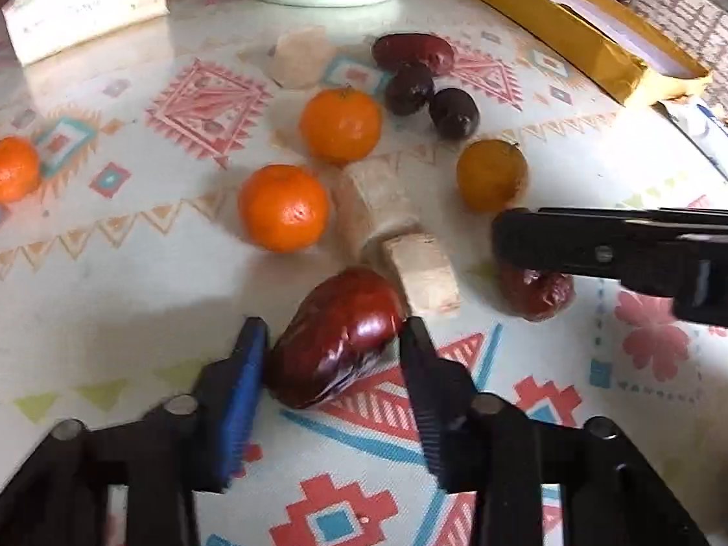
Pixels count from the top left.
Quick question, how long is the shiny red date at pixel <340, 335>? I'd say 48 mm.
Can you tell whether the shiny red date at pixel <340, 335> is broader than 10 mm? yes
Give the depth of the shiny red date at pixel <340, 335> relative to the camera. I'd say 104 mm.
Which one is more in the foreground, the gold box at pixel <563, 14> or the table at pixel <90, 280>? the table
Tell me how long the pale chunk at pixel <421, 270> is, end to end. 30 mm end to end.
